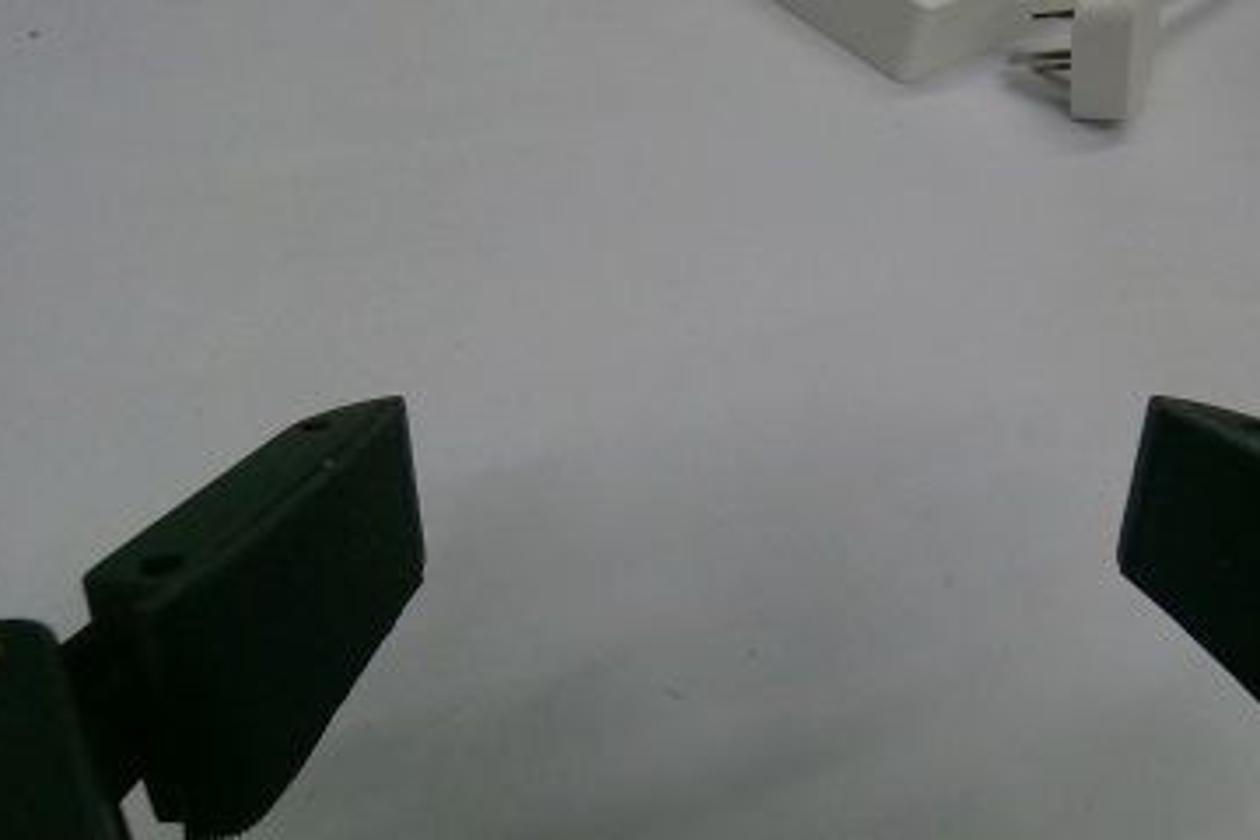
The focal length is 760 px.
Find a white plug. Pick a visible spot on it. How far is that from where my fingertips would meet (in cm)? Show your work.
Where the fingertips would meet: pixel (789, 433), depth ≈ 11.2 cm
White plug: pixel (1104, 61), depth ≈ 21.3 cm
Forward = object depth - fingertip depth = 21.3 - 11.2 = 10.1 cm
Right of the fingertips ≈ 9.8 cm
Down from the fingertips ≈ -10.3 cm
Straight-line distance = sqrt(forward^2 + right^2 + down^2) = sqrt(10.1^2 + 9.8^2 + (-10.3)^2) = 17.4 cm
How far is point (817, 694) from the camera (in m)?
0.124
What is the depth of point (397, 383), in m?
0.149
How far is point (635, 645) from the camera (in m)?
0.125
